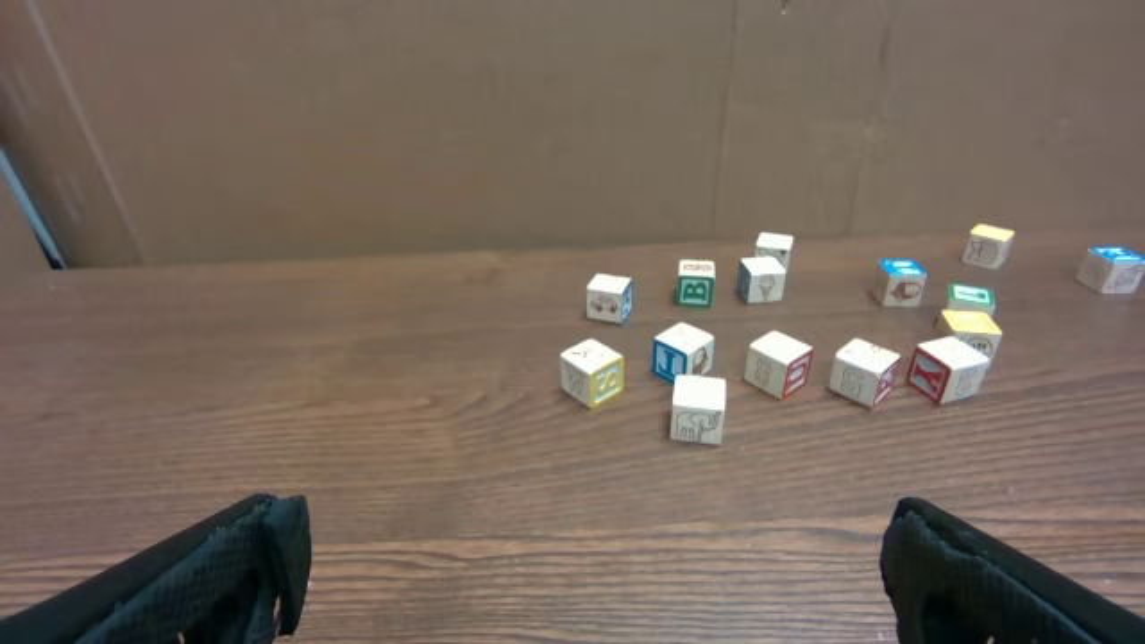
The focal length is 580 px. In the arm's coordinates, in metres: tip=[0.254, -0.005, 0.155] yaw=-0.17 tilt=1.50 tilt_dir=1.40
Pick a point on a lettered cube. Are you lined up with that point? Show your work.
Lettered cube: pixel (865, 369)
Where the gripper would land if lowered vertically: below the picture
Error right in the picture ≈ 0.182 m
Error up in the picture ≈ 0.236 m
Picture right, in the arm's axes = (cos(yaw), sin(yaw)) = (cos(-0.17), sin(-0.17)) = (0.986, -0.169)
Picture up, in the arm's axes = (-sin(yaw), cos(yaw)) = (0.169, 0.986)
Move = error right * picture right + error up * picture up = 0.182 * (0.986, -0.169) + 0.236 * (0.169, 0.986) = (0.219, 0.202) m
New position = tip + move = (0.254, -0.005) + (0.219, 0.202) = (0.473, 0.197) m
Distance to move = sqrt(0.219^2 + 0.202^2) = 0.298 m
Lined up (within 0.02 m)? 0.298 >= 0.02, so no
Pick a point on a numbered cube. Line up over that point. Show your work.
Numbered cube: pixel (591, 360)
Where the gripper would land if lowered vertically: below the picture
Error right in the picture ≈ 0.009 m
Error up in the picture ≈ 0.252 m
Picture right, in the arm's axes = (cos(yaw), sin(yaw)) = (cos(-0.17), sin(-0.17)) = (0.986, -0.169)
Picture up, in the arm's axes = (-sin(yaw), cos(yaw)) = (0.169, 0.986)
Move = error right * picture right + error up * picture up = 0.009 * (0.986, -0.169) + 0.252 * (0.169, 0.986) = (0.051, 0.247) m
New position = tip + move = (0.254, -0.005) + (0.051, 0.247) = (0.305, 0.242) m
Distance to move = sqrt(0.051^2 + 0.247^2) = 0.252 m
Already lined up (within 0.02 m)? 0.252 >= 0.02, so no
